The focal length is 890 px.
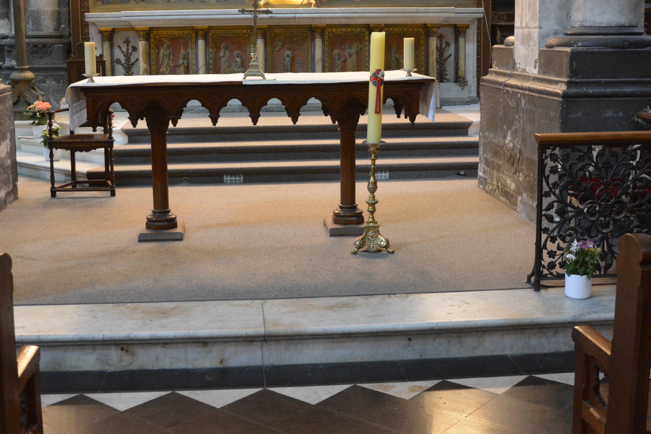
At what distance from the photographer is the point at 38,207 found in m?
6.94

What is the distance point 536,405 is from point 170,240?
9.48 ft

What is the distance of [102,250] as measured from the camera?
5.62 meters

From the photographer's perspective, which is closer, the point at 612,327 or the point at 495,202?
the point at 612,327

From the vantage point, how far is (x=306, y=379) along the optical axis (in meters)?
4.07

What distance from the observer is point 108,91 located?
18.7 ft

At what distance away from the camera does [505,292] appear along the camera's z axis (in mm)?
4692

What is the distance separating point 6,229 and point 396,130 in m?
3.98

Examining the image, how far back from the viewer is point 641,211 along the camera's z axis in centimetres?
479

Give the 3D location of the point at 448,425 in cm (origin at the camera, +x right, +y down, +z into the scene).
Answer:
(48, 82, 359)

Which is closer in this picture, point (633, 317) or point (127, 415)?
point (633, 317)

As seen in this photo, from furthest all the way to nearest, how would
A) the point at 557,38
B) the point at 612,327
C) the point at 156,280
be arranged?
1. the point at 557,38
2. the point at 156,280
3. the point at 612,327

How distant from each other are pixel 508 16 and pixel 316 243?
29.9 ft

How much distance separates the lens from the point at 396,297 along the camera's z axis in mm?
4626

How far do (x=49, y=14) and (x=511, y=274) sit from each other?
860cm

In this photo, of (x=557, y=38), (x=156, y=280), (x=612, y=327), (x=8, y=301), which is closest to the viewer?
(x=8, y=301)

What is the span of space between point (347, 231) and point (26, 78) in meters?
5.68

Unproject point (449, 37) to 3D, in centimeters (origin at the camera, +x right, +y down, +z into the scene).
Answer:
(150, -218, 1072)

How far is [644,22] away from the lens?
13.6 meters

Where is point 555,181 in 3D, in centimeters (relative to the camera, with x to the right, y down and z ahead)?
(142, -22, 555)

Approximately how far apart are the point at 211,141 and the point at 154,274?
3503 mm

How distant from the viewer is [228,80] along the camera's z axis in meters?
5.98
